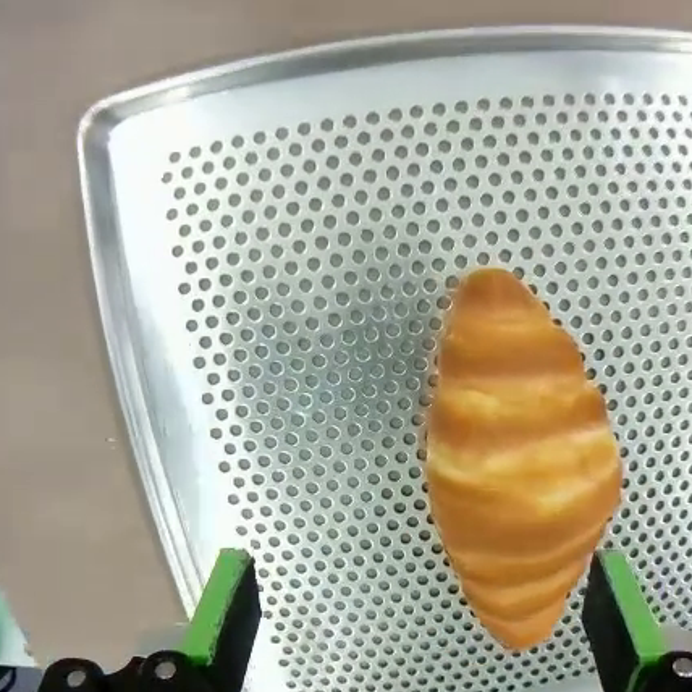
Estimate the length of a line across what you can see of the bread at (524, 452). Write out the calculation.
Physical size: about 6.2 cm
Edges: (427, 479), (609, 430)
Size in pixels = sqrt((609 - 427)^2 + (479 - 430)^2) = 188 px
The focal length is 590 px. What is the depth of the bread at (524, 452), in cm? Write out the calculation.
Depth = focal length * physical size / size in pixels = 590 * 6.2 / 188 = 19.5 cm
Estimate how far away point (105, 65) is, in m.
0.176
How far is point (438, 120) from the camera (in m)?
0.191
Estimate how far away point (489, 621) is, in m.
0.213
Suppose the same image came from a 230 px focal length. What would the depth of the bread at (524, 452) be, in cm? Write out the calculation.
Depth = focal length * physical size / size in pixels = 230 * 6.2 / 188 = 7.6 cm
